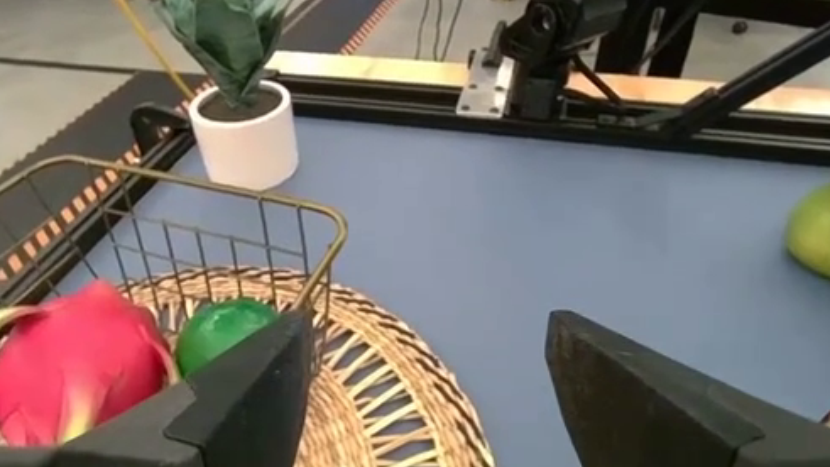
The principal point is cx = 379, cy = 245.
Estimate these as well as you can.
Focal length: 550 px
Estimate the camera-relative 3D coordinates of the green plant. Units: m. Axes: x right, y up, z backward. (-0.119, 0.169, -0.426)
